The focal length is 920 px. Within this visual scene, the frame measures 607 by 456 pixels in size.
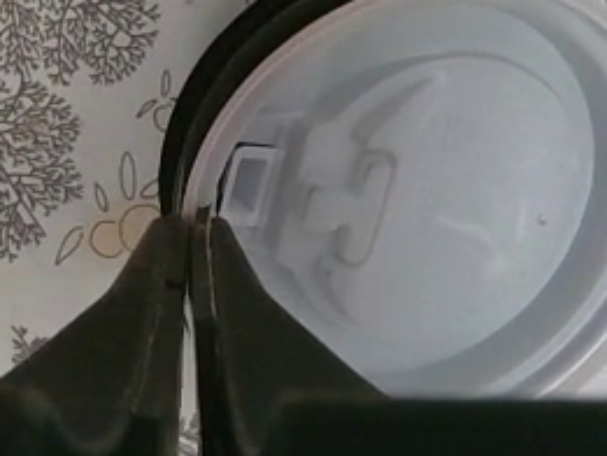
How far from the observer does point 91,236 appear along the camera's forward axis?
19.0 cm

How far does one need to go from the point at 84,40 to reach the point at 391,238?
7.1 centimetres

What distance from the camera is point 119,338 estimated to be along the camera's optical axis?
94 mm

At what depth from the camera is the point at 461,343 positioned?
7.38 inches

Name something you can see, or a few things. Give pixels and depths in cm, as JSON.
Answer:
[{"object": "white lid", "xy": [454, 180], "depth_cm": 17.2}]

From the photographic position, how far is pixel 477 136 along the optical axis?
0.556 feet

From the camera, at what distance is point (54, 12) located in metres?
0.173

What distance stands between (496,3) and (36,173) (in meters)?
0.095

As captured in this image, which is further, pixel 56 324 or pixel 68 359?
pixel 56 324

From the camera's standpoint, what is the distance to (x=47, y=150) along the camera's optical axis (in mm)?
182

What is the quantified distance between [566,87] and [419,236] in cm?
3.8

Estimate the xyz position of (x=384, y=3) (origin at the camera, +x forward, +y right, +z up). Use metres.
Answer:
(0.151, 0.013, 0.037)

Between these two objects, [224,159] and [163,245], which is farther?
[224,159]

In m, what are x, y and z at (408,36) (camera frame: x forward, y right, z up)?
(0.157, 0.018, 0.033)

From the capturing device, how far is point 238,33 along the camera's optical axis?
0.178m

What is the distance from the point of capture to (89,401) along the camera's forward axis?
0.256 feet

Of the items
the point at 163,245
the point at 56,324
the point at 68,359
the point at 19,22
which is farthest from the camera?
the point at 56,324

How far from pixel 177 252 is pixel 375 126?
5.2cm
